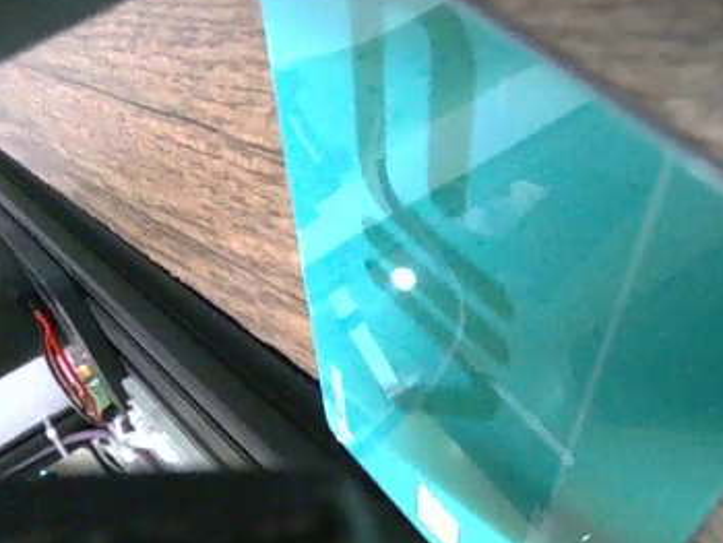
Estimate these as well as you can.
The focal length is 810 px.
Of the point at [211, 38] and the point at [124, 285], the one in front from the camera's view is the point at [211, 38].
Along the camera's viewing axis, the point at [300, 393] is 184 millimetres out.
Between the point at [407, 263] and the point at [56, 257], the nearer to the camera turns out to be the point at [407, 263].
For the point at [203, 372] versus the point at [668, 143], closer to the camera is the point at [668, 143].
